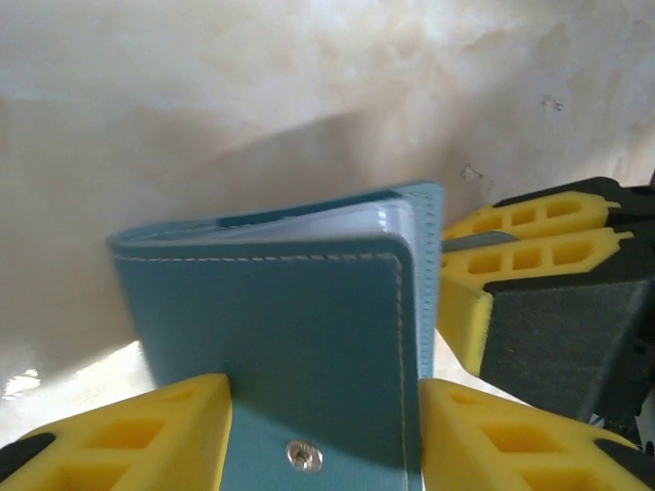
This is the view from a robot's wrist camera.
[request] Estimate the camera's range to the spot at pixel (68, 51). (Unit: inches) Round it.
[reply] 3 inches, roughly.
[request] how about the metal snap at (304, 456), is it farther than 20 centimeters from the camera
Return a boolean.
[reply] false
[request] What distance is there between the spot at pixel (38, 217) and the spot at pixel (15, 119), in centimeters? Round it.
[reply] Approximately 2 centimeters.
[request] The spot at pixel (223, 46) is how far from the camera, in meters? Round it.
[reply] That's 0.10 meters.
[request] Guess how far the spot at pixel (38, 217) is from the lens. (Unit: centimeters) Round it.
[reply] Close to 9 centimeters.
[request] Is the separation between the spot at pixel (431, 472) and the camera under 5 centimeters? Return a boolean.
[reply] false
